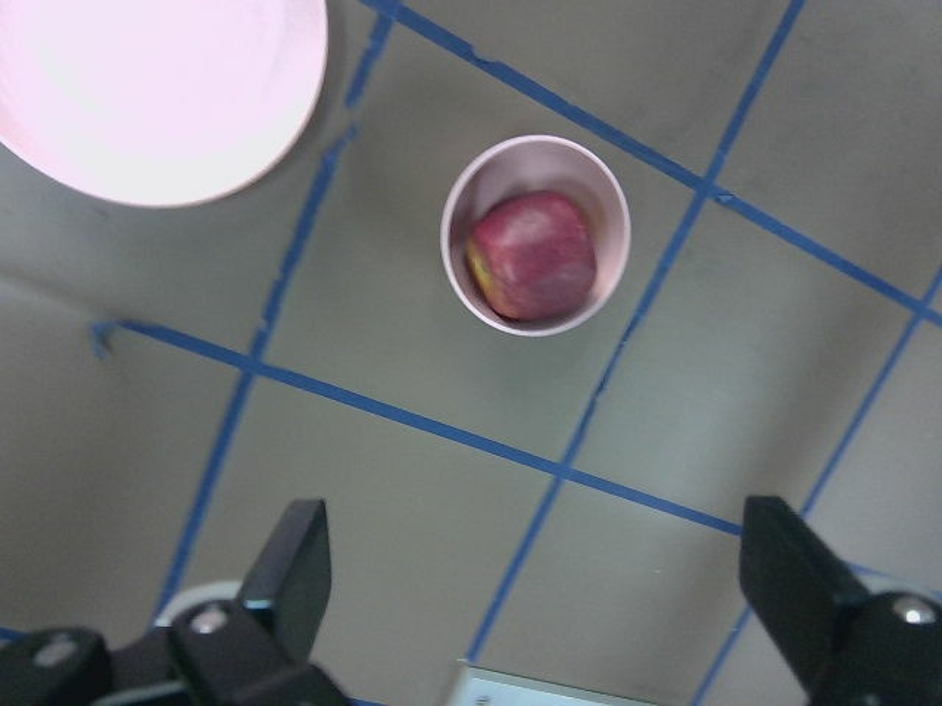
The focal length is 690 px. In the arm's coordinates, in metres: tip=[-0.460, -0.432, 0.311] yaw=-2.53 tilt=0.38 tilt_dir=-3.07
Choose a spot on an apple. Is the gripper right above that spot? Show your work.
Apple: pixel (532, 256)
Where the gripper would land: (349, 229)
Error right in the image ≈ 0.099 m
Error up in the image ≈ -0.011 m
Image right, in the arm's axes = (cos(yaw), sin(yaw)) = (cos(-2.53), sin(-2.53)) = (-0.819, -0.574)
Image up, in the arm's axes = (-sin(yaw), cos(yaw)) = (0.574, -0.819)
Move = error right × image right + error up × image up = 0.099 × (-0.819, -0.574) + (-0.011) × (0.574, -0.819) = (-0.087, -0.048) m
Target = tip + move = (-0.460, -0.432) + (-0.087, -0.048) = (-0.547, -0.480) m
Length of the move = √((-0.087)² + (-0.048)²) = 0.099 m
Lined up (within 0.02 m)? 0.099 ≥ 0.02, so no
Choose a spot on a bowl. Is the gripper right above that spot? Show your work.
Bowl: pixel (532, 162)
Where the gripper would land: (349, 229)
Error right in the image ≈ 0.118 m
Error up in the image ≈ 0.038 m
Image right, in the arm's axes = (cos(yaw), sin(yaw)) = (cos(-2.53), sin(-2.53)) = (-0.819, -0.574)
Image up, in the arm's axes = (-sin(yaw), cos(yaw)) = (0.574, -0.819)
Move = error right × image right + error up × image up = 0.118 × (-0.819, -0.574) + 0.038 × (0.574, -0.819) = (-0.075, -0.099) m
Target = tip + move = (-0.460, -0.432) + (-0.075, -0.099) = (-0.535, -0.531) m
Length of the move = √((-0.075)² + (-0.099)²) = 0.124 m
Lined up (within 0.02 m)? 0.124 ≥ 0.02, so no
